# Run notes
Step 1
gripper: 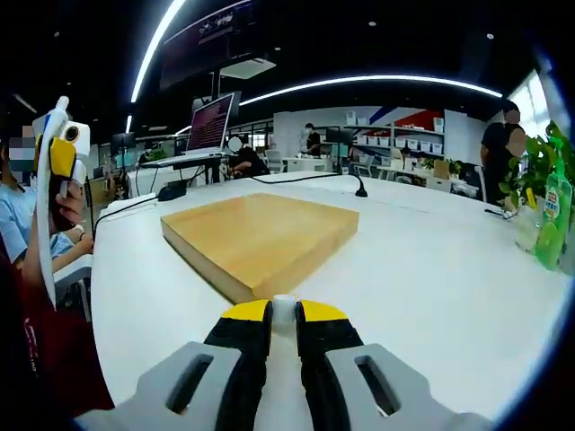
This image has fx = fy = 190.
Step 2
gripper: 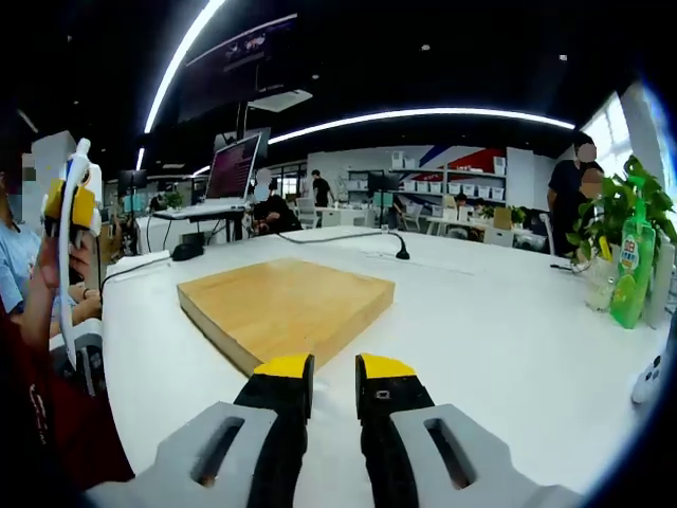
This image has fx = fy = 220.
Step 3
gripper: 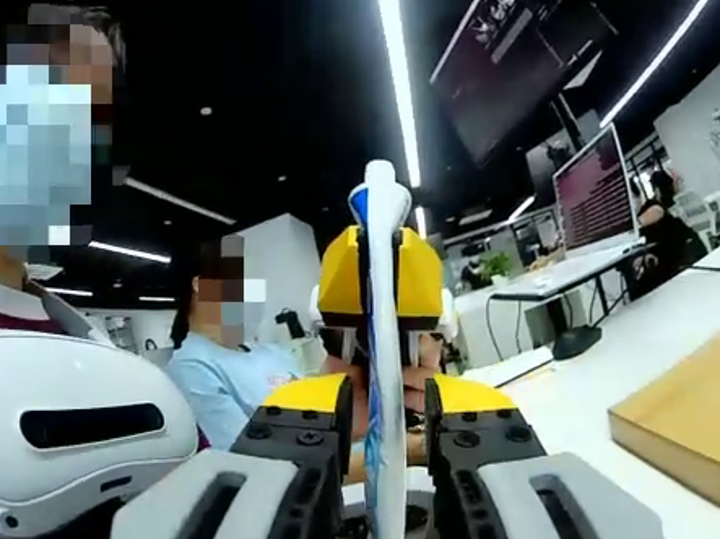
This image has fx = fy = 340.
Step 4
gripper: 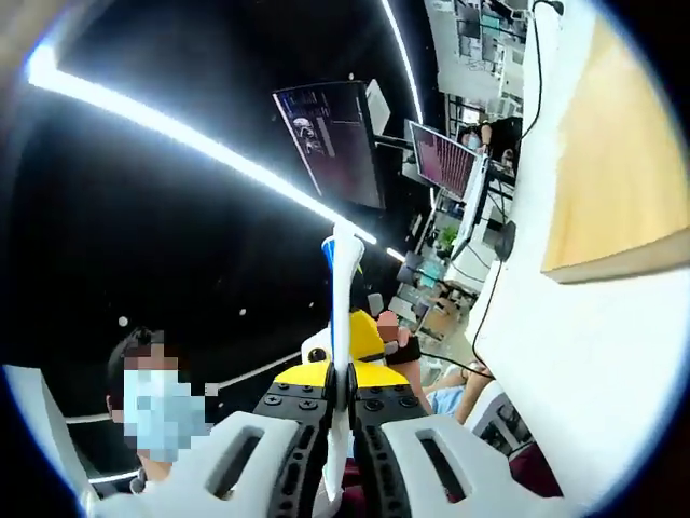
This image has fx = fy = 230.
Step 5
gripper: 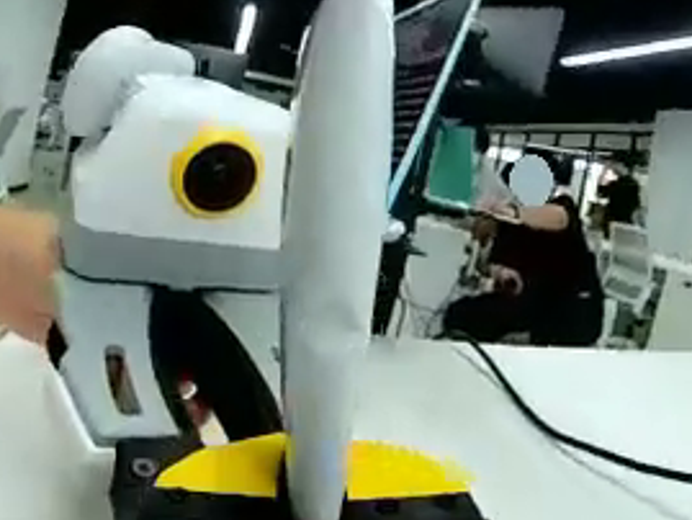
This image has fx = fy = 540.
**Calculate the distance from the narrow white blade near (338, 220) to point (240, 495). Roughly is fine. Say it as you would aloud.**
Five centimetres

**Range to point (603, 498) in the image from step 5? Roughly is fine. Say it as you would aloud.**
Thirty centimetres

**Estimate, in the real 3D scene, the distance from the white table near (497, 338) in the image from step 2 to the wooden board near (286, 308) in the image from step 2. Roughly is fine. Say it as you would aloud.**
Twenty-four centimetres

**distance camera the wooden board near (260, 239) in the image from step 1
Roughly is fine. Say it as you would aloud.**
Nineteen centimetres

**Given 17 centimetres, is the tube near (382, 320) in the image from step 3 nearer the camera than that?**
Yes

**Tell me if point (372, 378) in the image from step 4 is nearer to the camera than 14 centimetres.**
Yes

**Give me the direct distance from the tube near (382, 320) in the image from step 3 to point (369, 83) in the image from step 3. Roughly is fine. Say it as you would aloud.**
Three hundred seventeen centimetres

